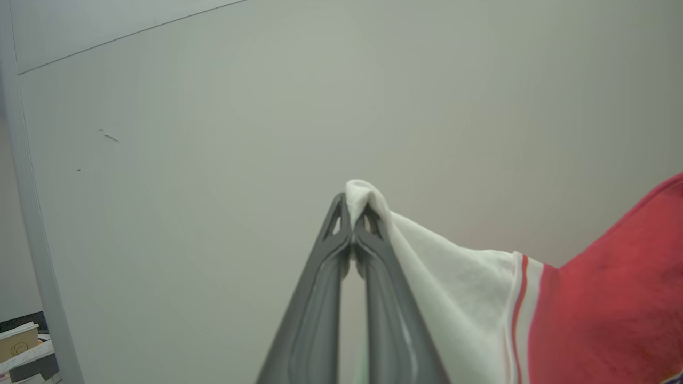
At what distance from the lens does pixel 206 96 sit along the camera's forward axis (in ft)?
1.411

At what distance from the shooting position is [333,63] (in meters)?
0.422

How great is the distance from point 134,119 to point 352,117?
0.365 meters

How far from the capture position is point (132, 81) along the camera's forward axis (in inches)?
17.15

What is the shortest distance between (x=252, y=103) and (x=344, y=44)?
0.179m

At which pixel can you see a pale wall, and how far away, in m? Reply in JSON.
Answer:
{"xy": [267, 107], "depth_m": 0.418}

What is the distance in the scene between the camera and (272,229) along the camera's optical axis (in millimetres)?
397

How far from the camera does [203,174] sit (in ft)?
1.316

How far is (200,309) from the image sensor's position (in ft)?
1.264

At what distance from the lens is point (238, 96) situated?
42.9 centimetres

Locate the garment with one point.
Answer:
(613, 298)

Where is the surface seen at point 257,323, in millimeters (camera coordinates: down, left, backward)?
(217, 128, -395)

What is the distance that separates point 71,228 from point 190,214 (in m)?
0.240

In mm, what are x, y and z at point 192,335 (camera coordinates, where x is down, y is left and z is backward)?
(233, 227, -386)

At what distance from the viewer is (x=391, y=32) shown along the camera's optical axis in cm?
42.3

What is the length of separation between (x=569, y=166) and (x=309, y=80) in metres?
0.438
